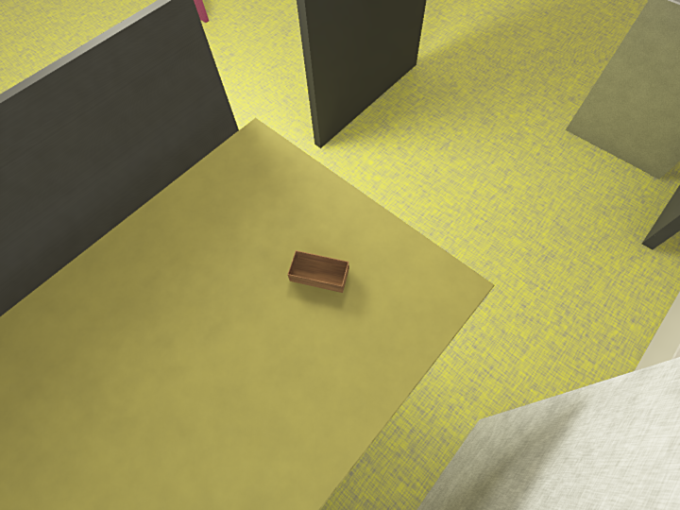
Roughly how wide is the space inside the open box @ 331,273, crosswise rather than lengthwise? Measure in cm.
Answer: 4.8 centimetres
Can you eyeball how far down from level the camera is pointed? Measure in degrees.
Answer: 63 deg
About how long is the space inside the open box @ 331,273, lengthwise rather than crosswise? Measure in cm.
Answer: 10.0 centimetres
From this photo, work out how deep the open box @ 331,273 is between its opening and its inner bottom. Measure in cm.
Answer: 2.9 centimetres
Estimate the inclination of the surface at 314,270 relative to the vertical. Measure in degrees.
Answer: 90 deg
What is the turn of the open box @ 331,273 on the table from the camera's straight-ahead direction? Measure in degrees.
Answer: 72 deg
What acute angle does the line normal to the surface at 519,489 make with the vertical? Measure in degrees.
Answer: 90 deg
